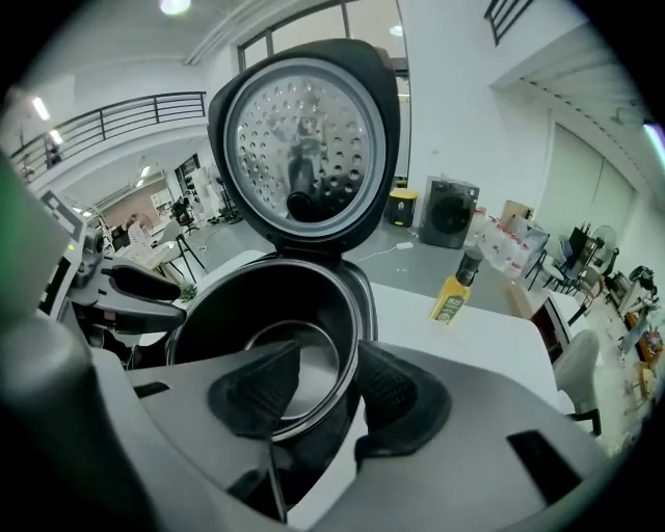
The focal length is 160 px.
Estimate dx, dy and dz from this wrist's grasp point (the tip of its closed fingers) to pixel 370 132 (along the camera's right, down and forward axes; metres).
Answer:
(0.048, -0.183, 0.021)

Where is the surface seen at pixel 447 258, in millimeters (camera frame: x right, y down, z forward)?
(1451, -55, 1671)

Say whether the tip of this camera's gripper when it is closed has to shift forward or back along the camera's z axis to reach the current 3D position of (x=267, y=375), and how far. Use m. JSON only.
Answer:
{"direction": "back", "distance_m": 0.043}

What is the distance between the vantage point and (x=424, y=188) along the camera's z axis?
2120 millimetres

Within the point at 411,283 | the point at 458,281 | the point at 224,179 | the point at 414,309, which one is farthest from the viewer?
the point at 411,283

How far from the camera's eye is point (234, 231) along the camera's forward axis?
2.906 metres

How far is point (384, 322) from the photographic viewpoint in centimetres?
34.7

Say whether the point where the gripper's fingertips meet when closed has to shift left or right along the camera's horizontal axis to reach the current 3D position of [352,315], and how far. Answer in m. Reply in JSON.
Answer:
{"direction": "right", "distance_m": 0.032}

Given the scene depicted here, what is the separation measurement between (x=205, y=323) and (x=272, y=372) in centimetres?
21.1

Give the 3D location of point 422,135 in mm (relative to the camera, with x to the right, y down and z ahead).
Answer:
(1357, -1857, 1720)

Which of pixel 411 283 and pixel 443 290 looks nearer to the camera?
pixel 443 290

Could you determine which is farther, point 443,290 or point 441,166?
point 441,166

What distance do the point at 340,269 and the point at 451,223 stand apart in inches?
83.51

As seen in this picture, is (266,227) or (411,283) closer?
(266,227)

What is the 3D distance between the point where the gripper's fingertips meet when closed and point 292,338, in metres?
0.209

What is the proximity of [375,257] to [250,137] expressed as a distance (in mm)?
1788

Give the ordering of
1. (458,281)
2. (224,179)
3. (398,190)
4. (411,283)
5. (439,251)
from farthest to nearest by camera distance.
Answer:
(398,190)
(439,251)
(411,283)
(458,281)
(224,179)

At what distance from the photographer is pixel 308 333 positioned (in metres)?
0.285

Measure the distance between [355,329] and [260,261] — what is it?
0.694 ft

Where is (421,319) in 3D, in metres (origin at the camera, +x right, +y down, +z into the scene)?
(0.226, 0.140, 0.342)

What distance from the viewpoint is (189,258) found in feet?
7.418

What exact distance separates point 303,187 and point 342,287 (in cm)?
14.3

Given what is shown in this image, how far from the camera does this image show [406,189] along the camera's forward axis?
2.234 meters

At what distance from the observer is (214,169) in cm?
291.9

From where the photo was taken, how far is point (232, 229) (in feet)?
9.821

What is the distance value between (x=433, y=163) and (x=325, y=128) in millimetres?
2673

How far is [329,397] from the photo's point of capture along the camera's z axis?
4.38 inches
